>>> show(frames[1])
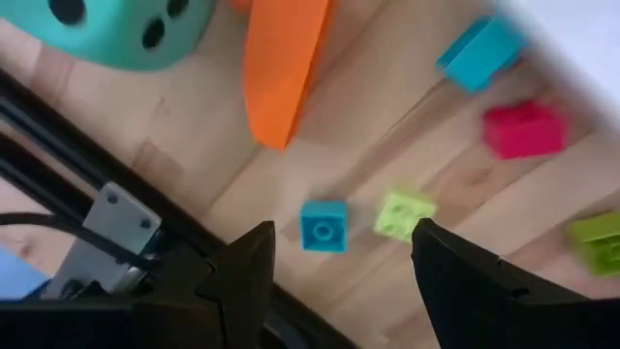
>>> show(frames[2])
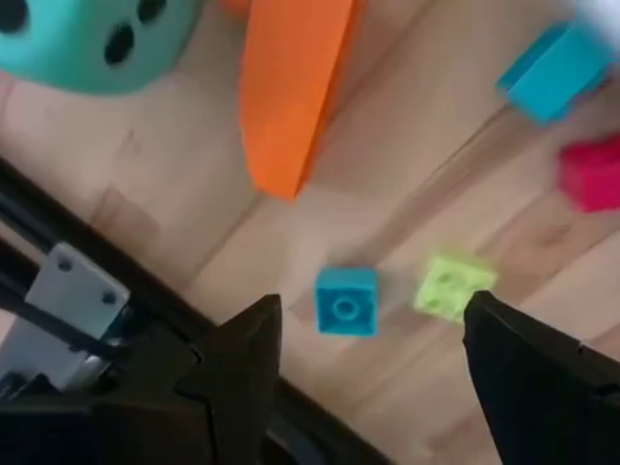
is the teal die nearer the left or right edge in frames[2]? left
